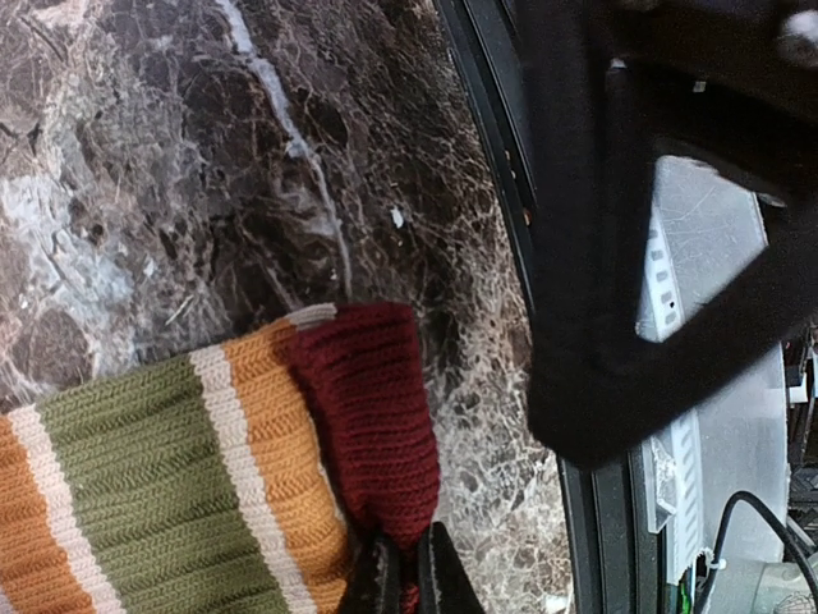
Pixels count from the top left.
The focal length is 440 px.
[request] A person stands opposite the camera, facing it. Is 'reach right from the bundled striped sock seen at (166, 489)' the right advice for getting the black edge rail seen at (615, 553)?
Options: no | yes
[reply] no
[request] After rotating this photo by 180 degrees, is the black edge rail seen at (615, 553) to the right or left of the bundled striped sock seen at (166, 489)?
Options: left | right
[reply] left
